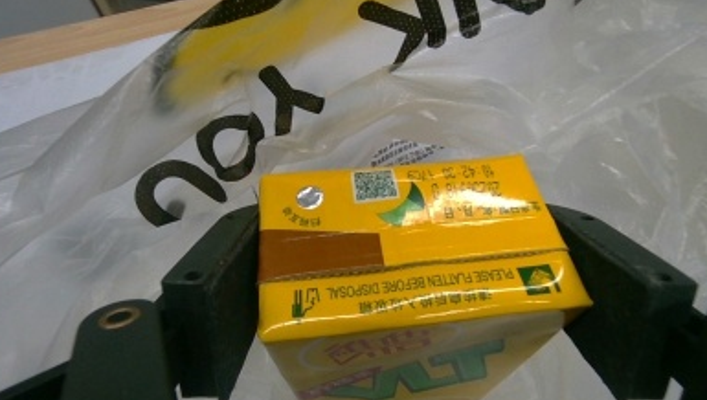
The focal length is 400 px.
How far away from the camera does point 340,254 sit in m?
0.072

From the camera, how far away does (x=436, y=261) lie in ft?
0.234

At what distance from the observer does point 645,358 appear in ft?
0.213

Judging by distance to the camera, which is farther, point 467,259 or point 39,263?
point 39,263

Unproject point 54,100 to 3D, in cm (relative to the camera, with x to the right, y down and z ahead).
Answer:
(-21.2, -7.1, 28.6)

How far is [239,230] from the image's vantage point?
80 mm

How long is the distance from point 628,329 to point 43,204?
0.274m

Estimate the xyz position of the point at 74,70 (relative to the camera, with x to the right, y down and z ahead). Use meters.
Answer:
(-0.212, -0.099, 0.308)

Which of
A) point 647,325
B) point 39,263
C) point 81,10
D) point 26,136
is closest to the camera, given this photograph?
point 647,325

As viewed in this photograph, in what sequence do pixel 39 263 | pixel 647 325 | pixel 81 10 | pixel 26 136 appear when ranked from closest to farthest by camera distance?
pixel 647 325
pixel 39 263
pixel 26 136
pixel 81 10

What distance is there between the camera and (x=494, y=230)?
75 mm

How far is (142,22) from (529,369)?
16.68 inches

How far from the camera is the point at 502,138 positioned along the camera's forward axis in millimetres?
242

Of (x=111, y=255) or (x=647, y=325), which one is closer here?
(x=647, y=325)

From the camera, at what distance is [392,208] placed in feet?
0.255

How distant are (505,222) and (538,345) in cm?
2.9

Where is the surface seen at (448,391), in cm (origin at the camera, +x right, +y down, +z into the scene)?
(2.6, 5.3, 10.8)

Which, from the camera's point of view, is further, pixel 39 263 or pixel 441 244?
pixel 39 263

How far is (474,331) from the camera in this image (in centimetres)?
7.1

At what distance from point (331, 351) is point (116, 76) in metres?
0.312

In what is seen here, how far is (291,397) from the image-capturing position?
16.0cm

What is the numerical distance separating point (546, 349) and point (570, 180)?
0.100 metres
